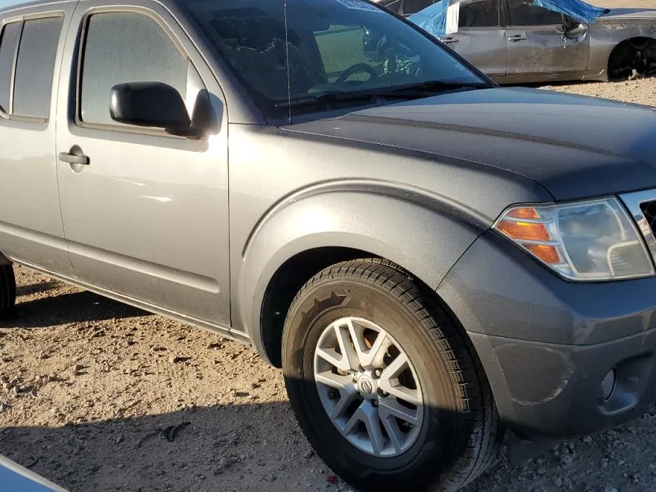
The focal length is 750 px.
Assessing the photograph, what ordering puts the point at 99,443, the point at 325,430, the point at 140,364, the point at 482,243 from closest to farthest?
the point at 482,243 → the point at 325,430 → the point at 99,443 → the point at 140,364

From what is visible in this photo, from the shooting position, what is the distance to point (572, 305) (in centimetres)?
208

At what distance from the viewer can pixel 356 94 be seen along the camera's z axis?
317cm

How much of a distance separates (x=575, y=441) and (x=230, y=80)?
197cm

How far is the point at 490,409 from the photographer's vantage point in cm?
236

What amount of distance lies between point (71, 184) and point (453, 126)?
1877 mm

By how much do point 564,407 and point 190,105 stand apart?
1.83m

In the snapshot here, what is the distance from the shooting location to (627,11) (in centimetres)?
1145

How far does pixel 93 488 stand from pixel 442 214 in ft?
5.88

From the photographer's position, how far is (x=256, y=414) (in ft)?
11.1

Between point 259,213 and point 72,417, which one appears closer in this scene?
point 259,213

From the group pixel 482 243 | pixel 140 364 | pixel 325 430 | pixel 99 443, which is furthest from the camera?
pixel 140 364

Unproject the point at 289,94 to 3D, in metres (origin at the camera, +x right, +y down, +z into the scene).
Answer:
(-0.15, -0.60, 3.00)

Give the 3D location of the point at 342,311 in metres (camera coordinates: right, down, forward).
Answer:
(0.05, 0.23, 2.56)

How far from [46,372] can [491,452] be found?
2641mm

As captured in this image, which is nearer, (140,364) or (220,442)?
(220,442)

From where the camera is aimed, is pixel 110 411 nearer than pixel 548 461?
No

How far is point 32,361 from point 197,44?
87.3 inches

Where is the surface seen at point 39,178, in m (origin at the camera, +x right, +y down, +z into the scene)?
(-1.42, -0.33, 3.69)

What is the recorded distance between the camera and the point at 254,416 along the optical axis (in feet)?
11.0

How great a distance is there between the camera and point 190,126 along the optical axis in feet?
9.59

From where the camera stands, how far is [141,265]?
330 centimetres

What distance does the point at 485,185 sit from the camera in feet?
7.29
